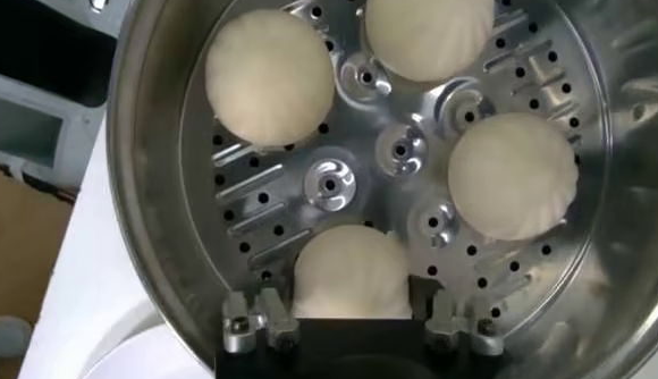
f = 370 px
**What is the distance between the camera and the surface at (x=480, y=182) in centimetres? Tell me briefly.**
I'd say 21.1 cm.

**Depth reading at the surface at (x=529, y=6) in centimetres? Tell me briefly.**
I'd say 23.9 cm.

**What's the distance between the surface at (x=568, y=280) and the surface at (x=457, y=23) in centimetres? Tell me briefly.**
Around 17.3 cm, point to point.

